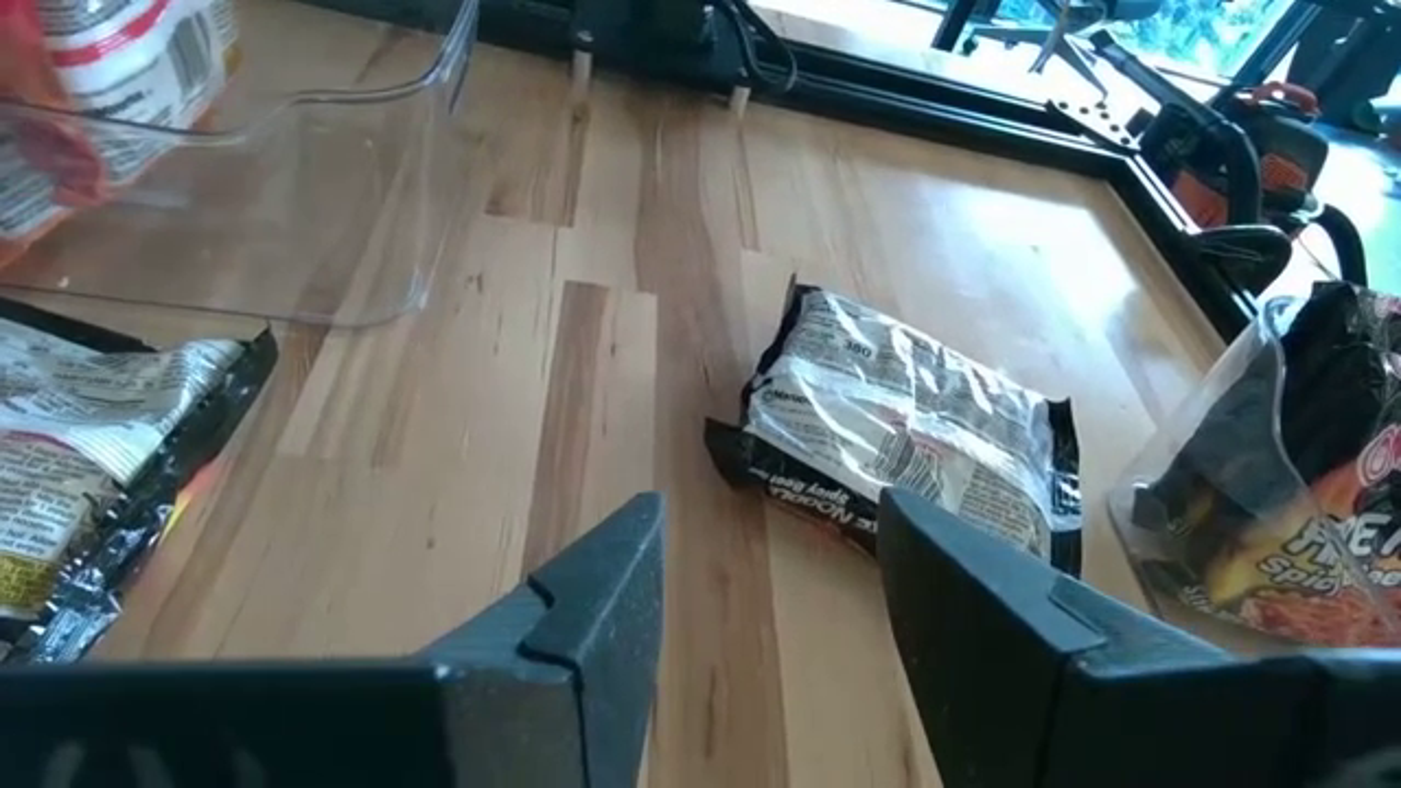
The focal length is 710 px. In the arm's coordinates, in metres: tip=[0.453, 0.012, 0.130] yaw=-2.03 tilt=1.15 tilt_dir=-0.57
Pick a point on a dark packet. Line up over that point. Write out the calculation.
Dark packet: at (872, 412)
Going straight down, the gripper lands at: (639, 777)
Gap right in the picture ≈ 0.074 m
Gap up in the picture ≈ 0.124 m
Picture right, in the arm's axes = (cos(yaw), sin(yaw)) = (cos(-2.03), sin(-2.03)) = (-0.443, -0.896)
Picture up, in the arm's axes = (-sin(yaw), cos(yaw)) = (0.896, -0.443)
Move = gap right · picture right + gap up · picture up = 0.074 · (-0.443, -0.896) + 0.124 · (0.896, -0.443) = (0.078, -0.121) m
New position = tip + move = (0.453, 0.012) + (0.078, -0.121) = (0.531, -0.109) m
Distance to move = √(0.078² + (-0.121)²) = 0.144 m
Lined up to begin with (within 0.02 m)? 0.144 ≥ 0.02, so no
